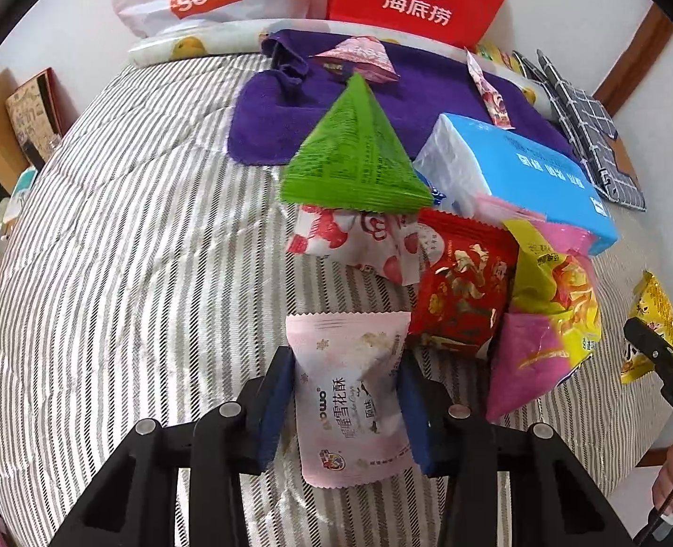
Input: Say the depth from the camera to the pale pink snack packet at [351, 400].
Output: 9.9 centimetres
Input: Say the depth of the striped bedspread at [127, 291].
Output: 12.7 centimetres
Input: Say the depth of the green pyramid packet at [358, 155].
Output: 11.9 centimetres
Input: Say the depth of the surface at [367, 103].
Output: 12.8 centimetres
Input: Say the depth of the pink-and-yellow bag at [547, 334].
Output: 10.2 centimetres
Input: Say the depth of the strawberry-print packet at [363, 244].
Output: 14.4 centimetres
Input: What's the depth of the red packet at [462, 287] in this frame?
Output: 11.3 centimetres
